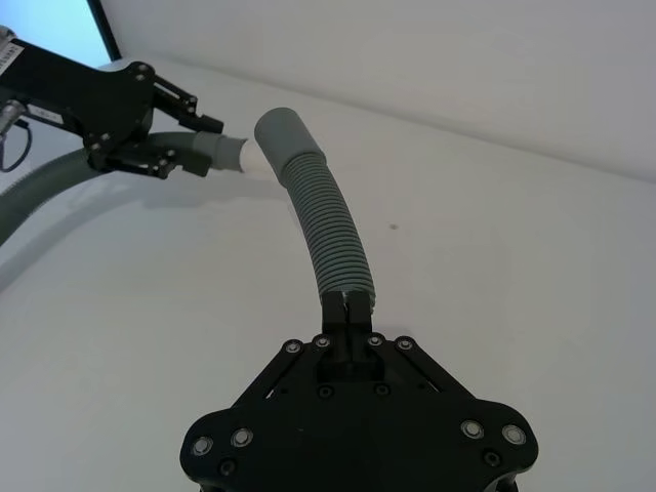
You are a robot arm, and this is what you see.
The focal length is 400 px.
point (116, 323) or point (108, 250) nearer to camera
point (116, 323)
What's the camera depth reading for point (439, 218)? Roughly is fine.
roughly 31 centimetres
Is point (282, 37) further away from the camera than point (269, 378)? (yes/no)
yes
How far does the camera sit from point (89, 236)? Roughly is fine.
roughly 33 centimetres
